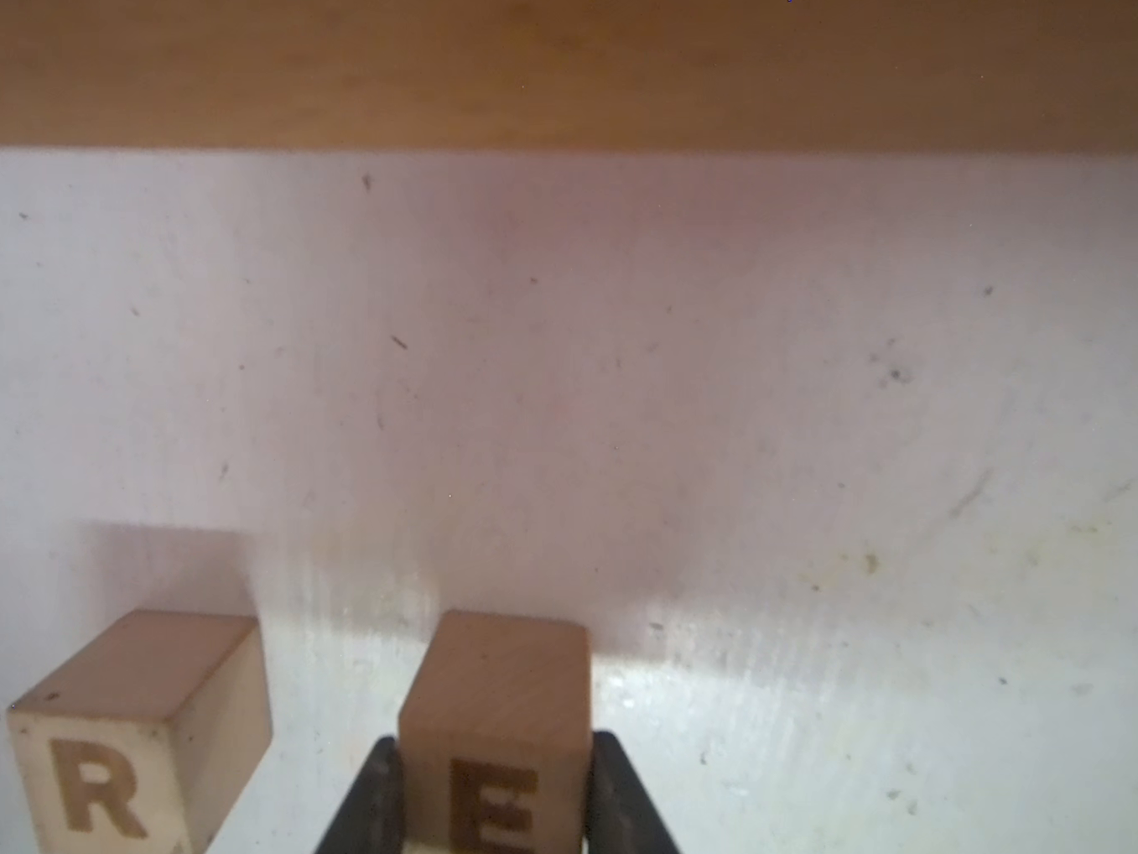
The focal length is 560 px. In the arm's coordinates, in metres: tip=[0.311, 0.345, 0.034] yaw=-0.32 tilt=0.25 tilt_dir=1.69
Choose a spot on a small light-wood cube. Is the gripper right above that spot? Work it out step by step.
Small light-wood cube: pixel (139, 730)
Where the gripper would land: (508, 766)
Offset right in the picture ≈ -0.059 m
Offset up in the picture ≈ 0.008 m
Picture right, in the arm's axes = (cos(yaw), sin(yaw)) = (cos(-0.32), sin(-0.32)) = (0.949, -0.315)
Picture up, in the arm's axes = (-sin(yaw), cos(yaw)) = (0.315, 0.949)
Move = offset right × picture right + offset up × picture up = -0.059 × (0.949, -0.315) + 0.008 × (0.315, 0.949) = (-0.053, 0.026) m
Goal = tip + move = (0.311, 0.345) + (-0.053, 0.026) = (0.258, 0.371) m
Length of the move = √((-0.053)² + 0.026²) = 0.059 m
Lined up (within 0.02 m)? 0.059 ≥ 0.02, so no
